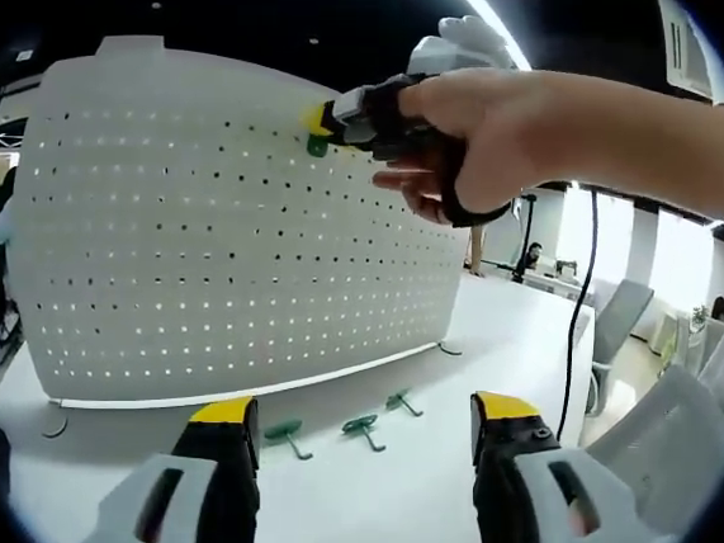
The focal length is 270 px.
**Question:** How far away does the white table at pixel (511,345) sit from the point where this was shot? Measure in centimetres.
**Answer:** about 59 cm

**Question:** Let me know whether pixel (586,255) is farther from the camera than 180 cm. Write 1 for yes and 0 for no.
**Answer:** 1

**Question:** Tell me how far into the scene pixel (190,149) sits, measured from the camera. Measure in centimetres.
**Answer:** about 19 cm

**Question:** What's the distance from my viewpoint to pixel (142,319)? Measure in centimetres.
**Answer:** about 20 cm

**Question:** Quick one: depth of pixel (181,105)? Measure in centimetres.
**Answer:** about 17 cm

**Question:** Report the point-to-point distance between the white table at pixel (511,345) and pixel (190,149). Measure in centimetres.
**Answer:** about 74 cm

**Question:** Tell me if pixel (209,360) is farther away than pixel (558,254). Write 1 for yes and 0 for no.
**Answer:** 0

